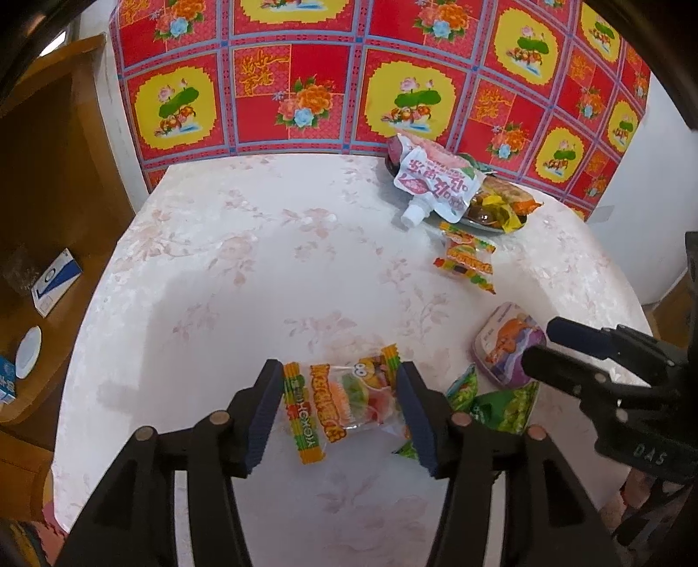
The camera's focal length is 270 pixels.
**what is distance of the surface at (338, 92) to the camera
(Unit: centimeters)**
Around 24.4 centimeters.

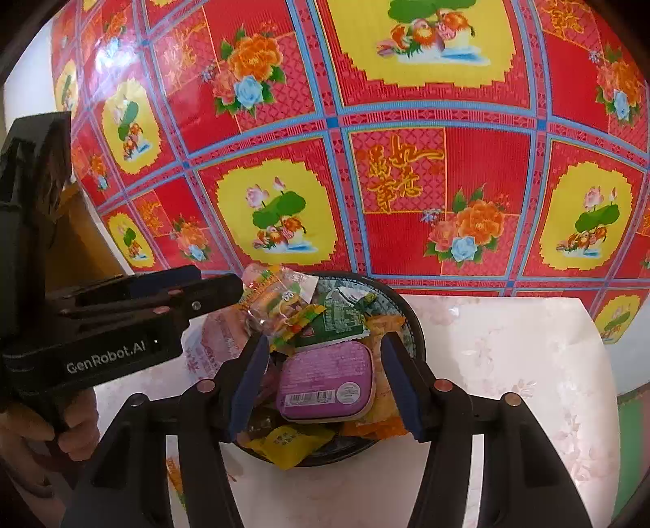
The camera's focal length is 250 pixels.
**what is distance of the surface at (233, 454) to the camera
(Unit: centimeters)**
Around 13.7 centimeters.

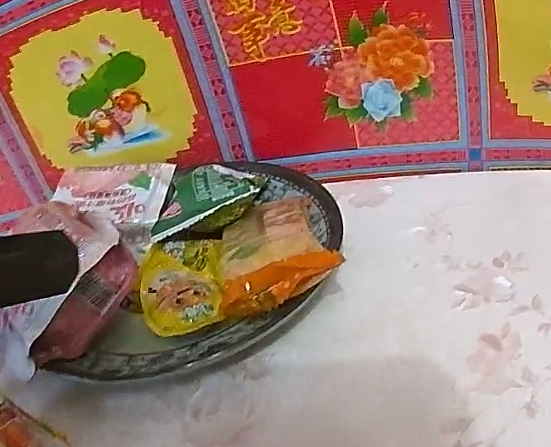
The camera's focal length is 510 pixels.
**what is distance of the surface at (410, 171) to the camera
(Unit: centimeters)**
Around 31.6 centimeters.

